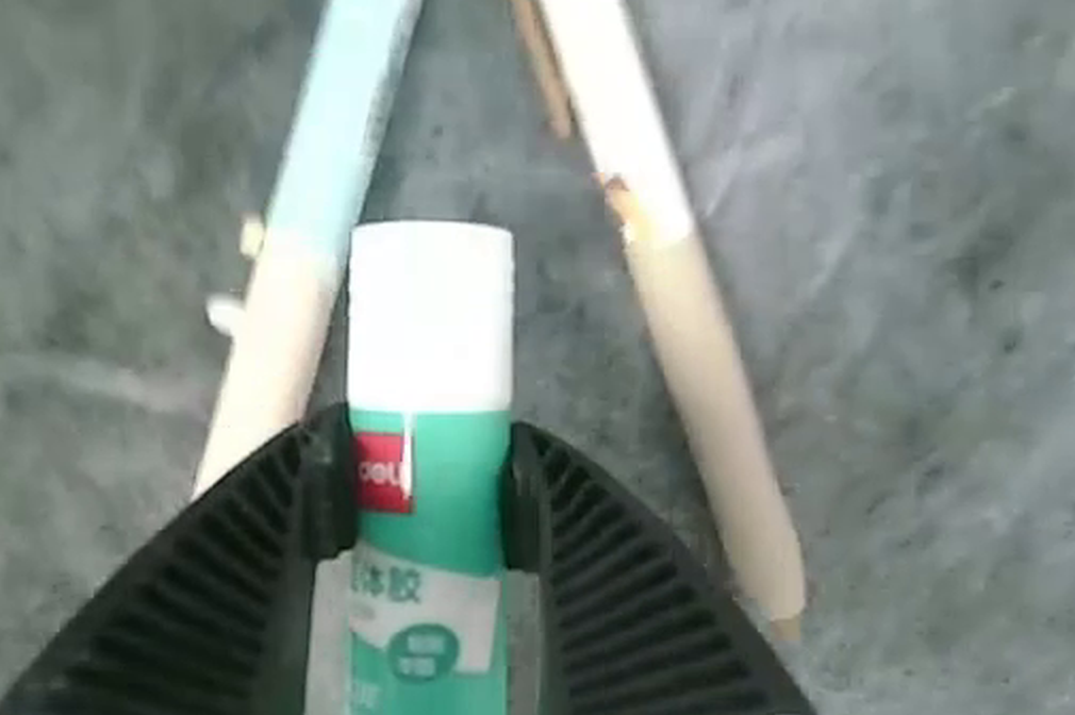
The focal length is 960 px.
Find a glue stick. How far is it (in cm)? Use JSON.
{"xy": [426, 311], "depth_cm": 11.6}
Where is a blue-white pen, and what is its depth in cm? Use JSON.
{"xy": [345, 98], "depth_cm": 13.3}
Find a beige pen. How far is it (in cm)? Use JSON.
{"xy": [609, 145], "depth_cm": 13.7}
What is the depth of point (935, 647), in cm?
16.1
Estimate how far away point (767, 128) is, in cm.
14.6
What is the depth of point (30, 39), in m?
0.137
